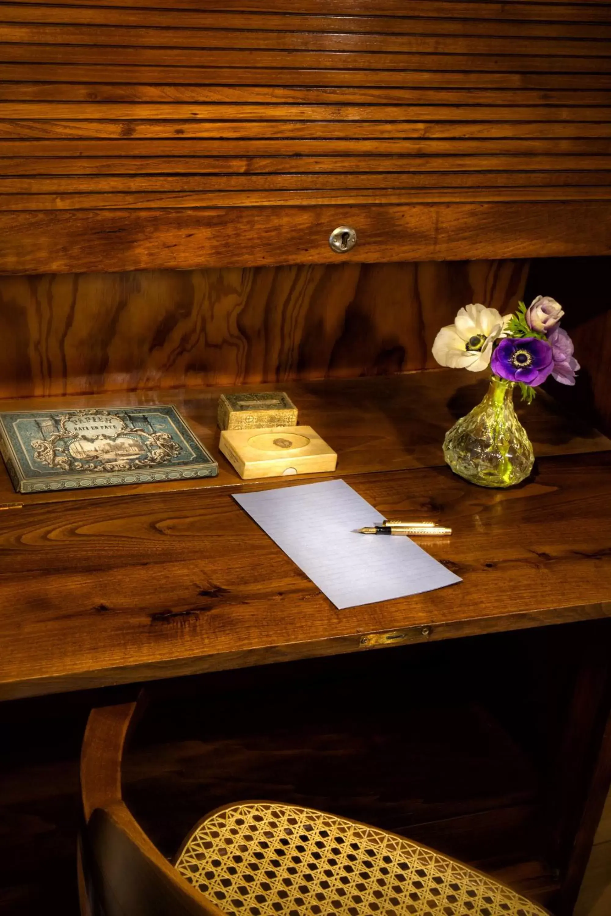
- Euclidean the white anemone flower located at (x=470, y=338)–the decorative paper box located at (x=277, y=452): 0.31m.
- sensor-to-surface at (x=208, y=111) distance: 1.92m.
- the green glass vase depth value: 2.14m.
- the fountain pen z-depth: 2.01m.
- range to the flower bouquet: 2.09m.
